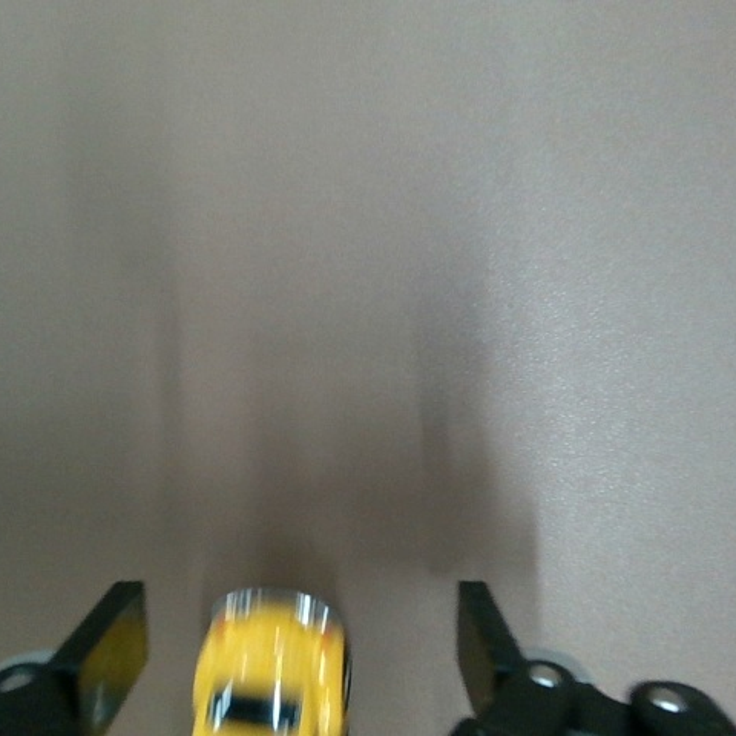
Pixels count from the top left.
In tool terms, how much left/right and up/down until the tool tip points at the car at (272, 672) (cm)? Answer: Slide 0.9cm to the left and 2.0cm down.
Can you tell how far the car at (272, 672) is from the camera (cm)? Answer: 16.3cm from the camera.
